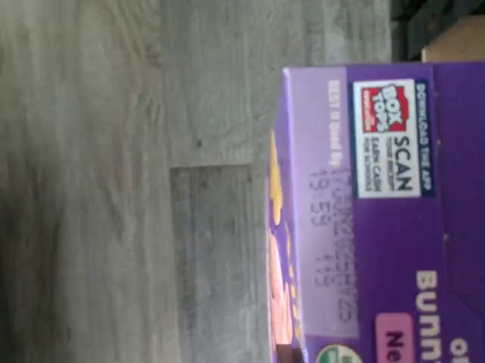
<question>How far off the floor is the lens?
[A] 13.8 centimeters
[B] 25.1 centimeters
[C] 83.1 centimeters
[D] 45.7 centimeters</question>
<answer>D</answer>
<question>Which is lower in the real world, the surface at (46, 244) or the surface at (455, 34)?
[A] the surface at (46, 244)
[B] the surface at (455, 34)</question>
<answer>A</answer>
